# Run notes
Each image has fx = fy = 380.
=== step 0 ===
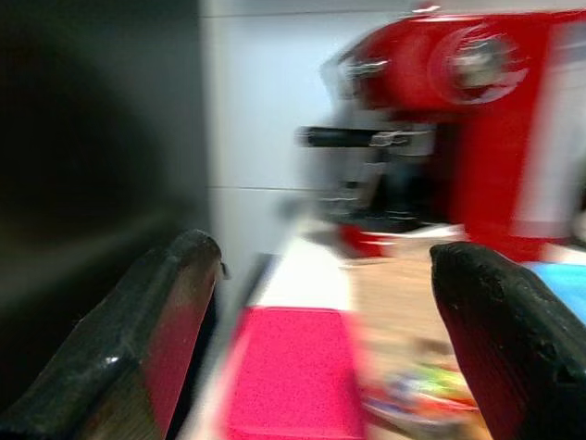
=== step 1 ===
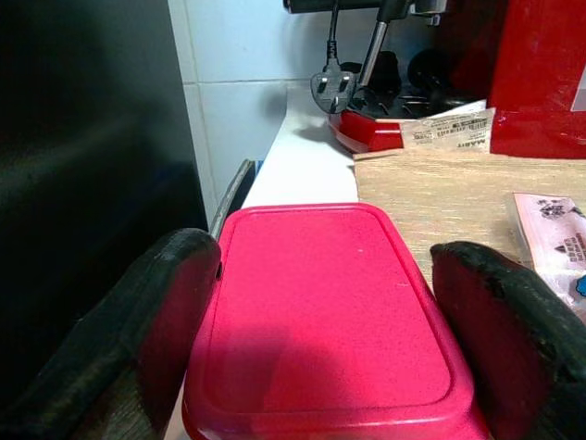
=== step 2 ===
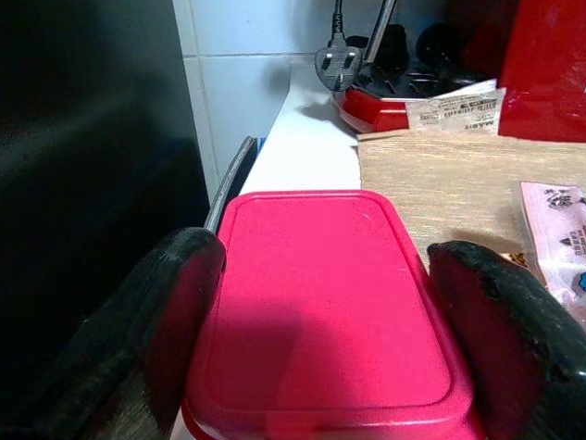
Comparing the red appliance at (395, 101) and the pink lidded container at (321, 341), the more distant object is the red appliance.
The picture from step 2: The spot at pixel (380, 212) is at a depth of 13.4 centimeters.
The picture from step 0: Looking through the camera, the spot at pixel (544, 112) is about 35.2 centimeters away.
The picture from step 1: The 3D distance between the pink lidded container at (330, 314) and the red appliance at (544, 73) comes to 28.9 centimeters.
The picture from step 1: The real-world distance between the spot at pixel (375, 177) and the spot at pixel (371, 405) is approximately 24.4 centimeters.
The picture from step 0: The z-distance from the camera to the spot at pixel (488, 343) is 7.4 centimeters.
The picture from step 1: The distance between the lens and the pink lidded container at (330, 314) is 9.3 centimeters.
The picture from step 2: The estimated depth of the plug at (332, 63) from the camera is 34.8 centimeters.
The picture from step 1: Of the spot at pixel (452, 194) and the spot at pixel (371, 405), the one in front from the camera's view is the spot at pixel (371, 405).
